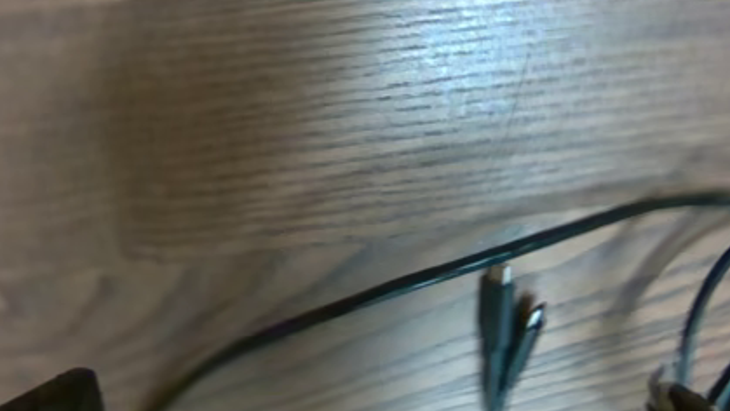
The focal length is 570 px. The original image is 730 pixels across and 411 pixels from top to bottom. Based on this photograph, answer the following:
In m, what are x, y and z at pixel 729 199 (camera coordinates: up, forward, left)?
(0.002, 0.198, -0.131)

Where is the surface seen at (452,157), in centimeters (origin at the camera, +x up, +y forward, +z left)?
(1.6, 19.4, -3.0)

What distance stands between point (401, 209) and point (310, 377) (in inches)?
2.89

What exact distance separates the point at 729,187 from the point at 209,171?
18.3 cm

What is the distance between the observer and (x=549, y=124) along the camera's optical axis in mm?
191

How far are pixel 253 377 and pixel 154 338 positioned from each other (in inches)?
1.54

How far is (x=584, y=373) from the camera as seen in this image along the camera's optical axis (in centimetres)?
21.5

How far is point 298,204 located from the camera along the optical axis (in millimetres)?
198

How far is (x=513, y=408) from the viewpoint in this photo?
0.219m

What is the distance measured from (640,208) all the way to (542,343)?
0.062 meters

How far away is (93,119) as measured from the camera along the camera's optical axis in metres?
0.191

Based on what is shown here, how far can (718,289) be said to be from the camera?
0.679 feet

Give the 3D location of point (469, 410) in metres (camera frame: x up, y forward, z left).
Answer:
(-0.080, 0.219, -0.041)

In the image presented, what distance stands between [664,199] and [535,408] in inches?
3.67

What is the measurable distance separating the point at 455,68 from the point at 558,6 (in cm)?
3.9

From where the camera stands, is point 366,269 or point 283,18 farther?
point 366,269

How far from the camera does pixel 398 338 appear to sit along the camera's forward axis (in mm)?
211

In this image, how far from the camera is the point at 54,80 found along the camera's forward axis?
0.614 feet

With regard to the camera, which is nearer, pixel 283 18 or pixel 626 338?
pixel 283 18

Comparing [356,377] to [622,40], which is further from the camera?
[356,377]

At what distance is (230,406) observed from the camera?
0.714ft
